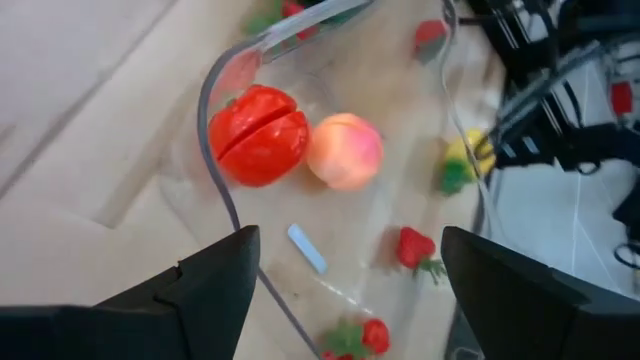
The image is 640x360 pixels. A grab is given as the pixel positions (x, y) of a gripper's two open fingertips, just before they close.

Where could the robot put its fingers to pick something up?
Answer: [[220, 81], [271, 201]]

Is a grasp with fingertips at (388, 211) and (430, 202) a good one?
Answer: No

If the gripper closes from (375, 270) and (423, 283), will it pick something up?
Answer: No

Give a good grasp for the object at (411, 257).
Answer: [[403, 281], [406, 215]]

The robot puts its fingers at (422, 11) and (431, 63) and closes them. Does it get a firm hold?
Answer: Yes

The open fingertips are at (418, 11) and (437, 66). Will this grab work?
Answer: Yes

